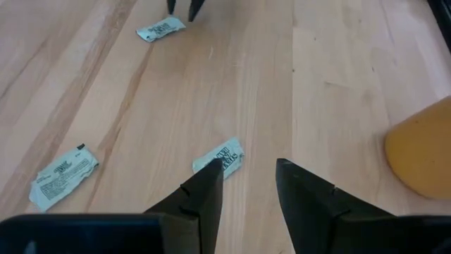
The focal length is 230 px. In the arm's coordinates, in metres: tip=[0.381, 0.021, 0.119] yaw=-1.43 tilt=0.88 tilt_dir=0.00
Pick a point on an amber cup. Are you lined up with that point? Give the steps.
Amber cup: at (422, 152)
Going straight down, the gripper lands at: (215, 210)
Error right in the image ≈ 0.209 m
Error up in the image ≈ 0.055 m
Image right, in the arm's axes = (cos(yaw), sin(yaw)) = (cos(-1.43), sin(-1.43)) = (0.140, -0.990)
Image up, in the arm's axes = (-sin(yaw), cos(yaw)) = (0.990, 0.140)
Move = error right * image right + error up * image up = 0.209 * (0.140, -0.990) + 0.055 * (0.990, 0.140) = (0.084, -0.199) m
New position = tip + move = (0.381, 0.021) + (0.084, -0.199) = (0.465, -0.178) m
Length of the move = sqrt(0.084^2 + (-0.199)^2) = 0.216 m
Lined up (within 0.02 m)? 0.216 >= 0.02, so no
